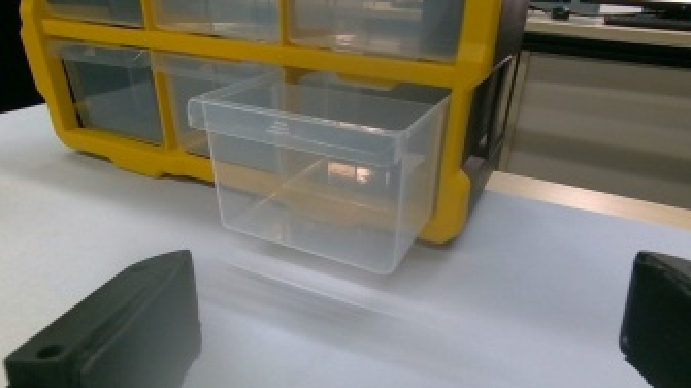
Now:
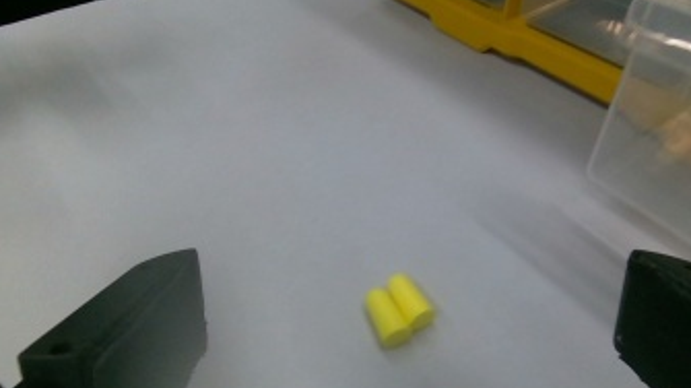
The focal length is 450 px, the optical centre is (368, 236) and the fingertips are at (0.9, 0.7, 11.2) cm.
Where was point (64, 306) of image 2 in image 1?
out of view
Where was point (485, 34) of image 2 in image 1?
[155, 163]
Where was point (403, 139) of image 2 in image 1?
[87, 243]
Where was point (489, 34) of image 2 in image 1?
[158, 162]
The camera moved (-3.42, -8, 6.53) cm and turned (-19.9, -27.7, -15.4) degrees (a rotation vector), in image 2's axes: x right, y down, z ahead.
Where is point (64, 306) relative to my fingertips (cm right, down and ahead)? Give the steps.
Match in image 1: out of view, so can't triangulate
Estimated depth ≈ 20.0 cm
Right of the camera = (x - centre x) · depth / focal length = (64 - 368) · 20.0 / 450 = -13.5 cm
Down from the camera = (y - centre y) · depth / focal length = (306 - 236) · 20.0 / 450 = 3.1 cm
Offset = (right, down, depth) - fingertips = (-13.5, 3.1, 20.0) - (0.9, 0.7, 11.2) = (-14.4, 2.4, 8.8) cm
Between the fingers? no
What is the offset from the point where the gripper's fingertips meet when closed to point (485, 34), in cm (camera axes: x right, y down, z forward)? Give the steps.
Match in image 1: (155, 163)
Lens distortion: small
With the camera's turn undone = (155, 163) rotated by (19.9, 27.7, 15.4) degrees = (424, -29)
Shift in y = -29 - 34 = -63 px
Pixels from centre = -29 - 236 = -265 px
Depth = (focal length · move down - pixels from centre · move ahead) / shift = (450 · (-8) - (-265) · 6.53) / (-63) = (-3600 - (-1730.45)) / (-63) = -1869.55 / (-63) = 29.7 cm
Right of the camera ≈ 7.8 cm
Down from the camera ≈ -13.5 cm
Offset = (right, down, depth) - fingertips = (7.8, -13.5, 29.7) - (0.9, 0.7, 11.2) = (6.9, -14.2, 18.5) cm
Between the fingers? no
